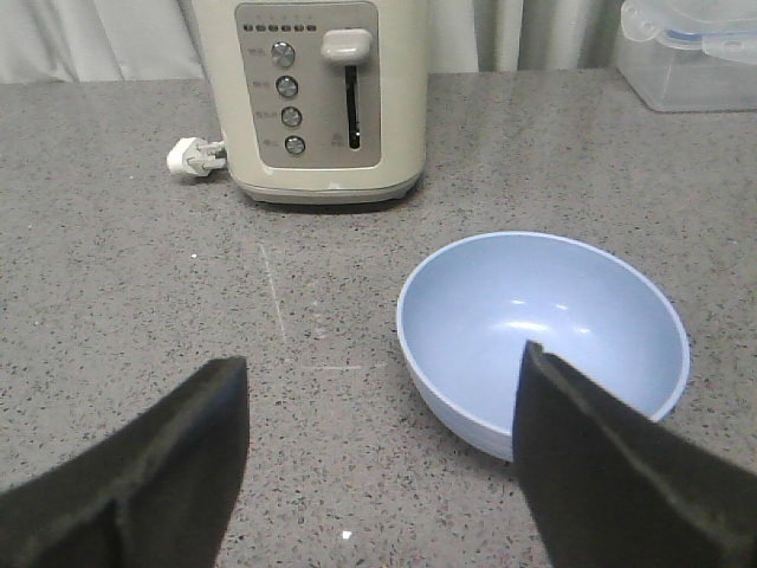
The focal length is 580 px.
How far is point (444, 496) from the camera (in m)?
0.270
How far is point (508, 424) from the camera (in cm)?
29.3
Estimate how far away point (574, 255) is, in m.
0.319
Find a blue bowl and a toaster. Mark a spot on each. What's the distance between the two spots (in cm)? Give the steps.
Blue bowl: at (490, 292), depth: about 33.3 cm
Toaster: at (319, 82), depth: about 35.9 cm
Gap in the image plane: about 16.3 cm
Depth gap = 35.9 - 33.3 = 2.6 cm
Distance = sqrt(gap in the image plane^2 + depth gap^2) = sqrt(16.3^2 + 2.6^2) = 16.5 cm
